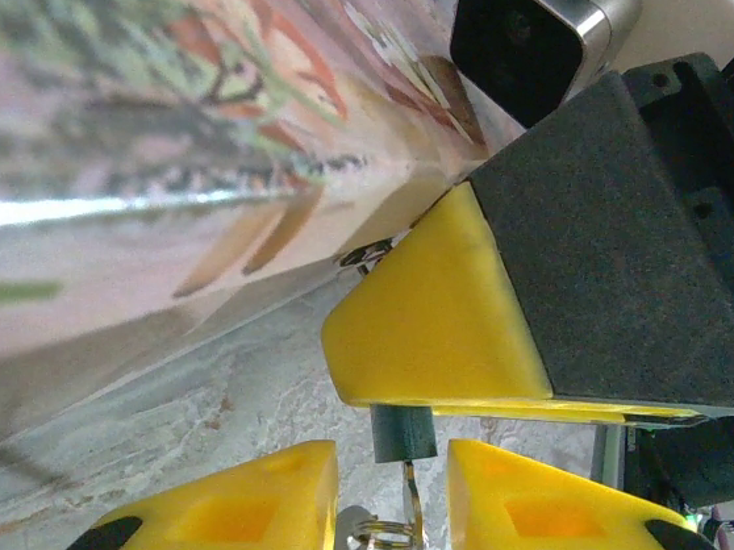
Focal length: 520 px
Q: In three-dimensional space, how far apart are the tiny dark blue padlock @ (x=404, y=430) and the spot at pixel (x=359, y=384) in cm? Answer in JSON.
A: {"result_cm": 1.3}
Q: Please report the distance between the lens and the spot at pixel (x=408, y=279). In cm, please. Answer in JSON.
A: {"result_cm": 9.1}
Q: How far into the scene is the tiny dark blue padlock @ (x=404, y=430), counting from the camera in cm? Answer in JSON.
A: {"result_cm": 10.1}
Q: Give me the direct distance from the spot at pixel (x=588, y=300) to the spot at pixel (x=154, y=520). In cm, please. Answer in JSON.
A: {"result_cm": 6.7}
